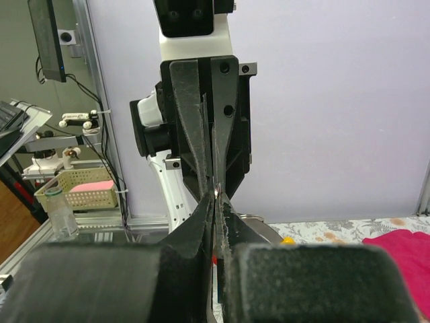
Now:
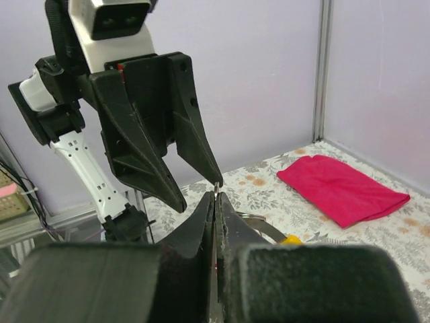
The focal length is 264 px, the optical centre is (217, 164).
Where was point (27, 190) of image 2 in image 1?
[120, 190]
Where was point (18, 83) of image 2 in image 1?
[137, 101]
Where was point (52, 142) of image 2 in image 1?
[149, 155]
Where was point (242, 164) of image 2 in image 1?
[324, 218]
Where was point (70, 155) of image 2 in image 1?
[161, 170]
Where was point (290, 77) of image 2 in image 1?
[401, 136]
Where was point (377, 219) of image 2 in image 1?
out of view
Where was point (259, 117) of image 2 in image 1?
[354, 172]
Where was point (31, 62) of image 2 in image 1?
[151, 84]
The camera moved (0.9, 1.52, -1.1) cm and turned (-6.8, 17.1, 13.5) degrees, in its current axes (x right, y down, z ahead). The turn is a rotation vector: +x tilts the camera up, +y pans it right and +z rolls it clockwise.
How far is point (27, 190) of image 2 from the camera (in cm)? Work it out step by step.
In image 1: (120, 190)
Lens distortion: small
Without the rotation = (120, 190) rotated by (6.8, -17.1, -13.5) degrees = (26, 196)
Shift in y = 196 - 190 = 6 px, too small to triangulate
Estimated depth ≈ 75.0 cm
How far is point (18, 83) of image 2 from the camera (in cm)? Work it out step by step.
In image 1: (137, 101)
Lens distortion: small
Without the rotation = (137, 101) rotated by (6.8, -17.1, -13.5) degrees = (14, 89)
Shift in y = 89 - 83 = 6 px, too small to triangulate
Estimated depth ≈ 46.8 cm
